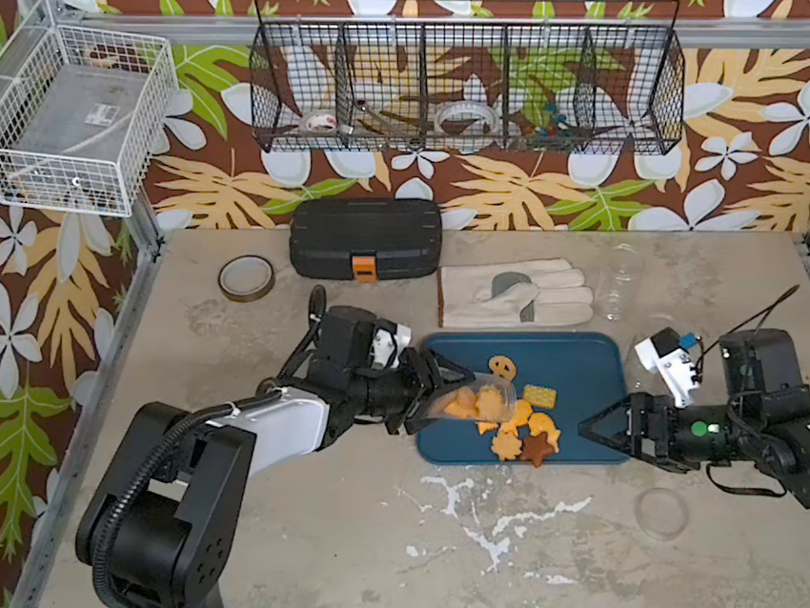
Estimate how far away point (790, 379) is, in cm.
64.2
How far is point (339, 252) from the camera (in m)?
1.132
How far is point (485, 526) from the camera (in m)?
0.908
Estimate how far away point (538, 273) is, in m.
1.171
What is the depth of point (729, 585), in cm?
86.4
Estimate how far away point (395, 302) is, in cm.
115.4
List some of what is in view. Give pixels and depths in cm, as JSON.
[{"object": "clear jar brown cookies", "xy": [617, 290], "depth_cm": 111.5}, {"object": "black tool case", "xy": [355, 240], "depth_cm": 115.6}, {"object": "brown star cookie", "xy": [538, 448], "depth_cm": 95.4}]
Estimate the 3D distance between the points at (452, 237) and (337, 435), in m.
0.572
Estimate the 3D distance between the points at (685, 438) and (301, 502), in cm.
50.6
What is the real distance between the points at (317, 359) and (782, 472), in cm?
47.4
